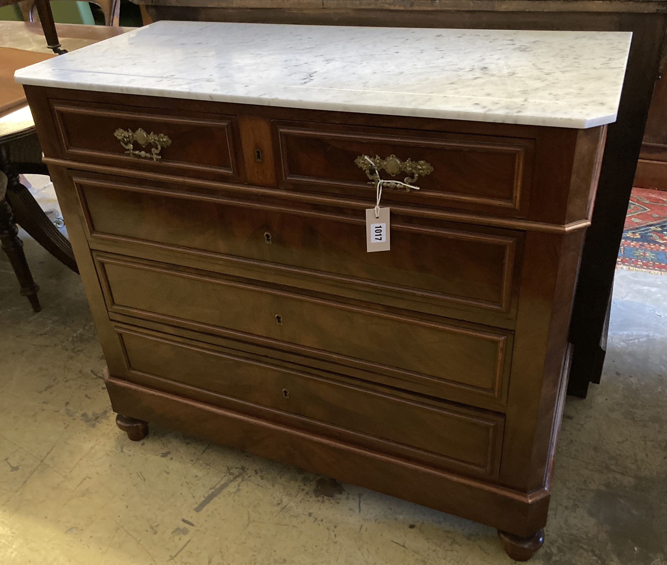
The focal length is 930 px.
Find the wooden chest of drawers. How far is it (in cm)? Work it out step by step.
Pixel: (325, 309)
Edges: (53, 177), (565, 377)
Size in the image = sqrt((565 - 53)^2 + (377 - 177)^2) = 550 px
Physical size: about 106.0 cm
Depth = focal length * physical size / size in the image = 930 * 106.0 / 550 = 179.2 cm
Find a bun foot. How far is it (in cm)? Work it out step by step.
Pixel: (521, 544)
Edges: (502, 545), (543, 542)
Size in the image = sqrt((543 - 502)^2 + (545 - 542)^2) = 41 px
Physical size: about 8.4 cm
Depth = focal length * physical size / size in the image = 930 * 8.4 / 41 = 190.5 cm
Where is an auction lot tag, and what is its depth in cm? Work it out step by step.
Pixel: (377, 230)
Edges: (377, 250), (380, 208)
Size in the image = sqrt((380 - 377)^2 + (250 - 208)^2) = 42 px
Physical size: about 7.5 cm
Depth = focal length * physical size / size in the image = 930 * 7.5 / 42 = 166.1 cm
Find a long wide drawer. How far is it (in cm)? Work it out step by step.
Pixel: (317, 245)
Edges: (81, 198), (514, 285)
Size in the image = sqrt((514 - 81)^2 + (285 - 198)^2) = 442 px
Physical size: about 82.9 cm
Depth = focal length * physical size / size in the image = 930 * 82.9 / 442 = 174.4 cm
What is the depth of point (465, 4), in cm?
186.9
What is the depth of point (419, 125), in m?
1.537
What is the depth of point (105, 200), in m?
1.899
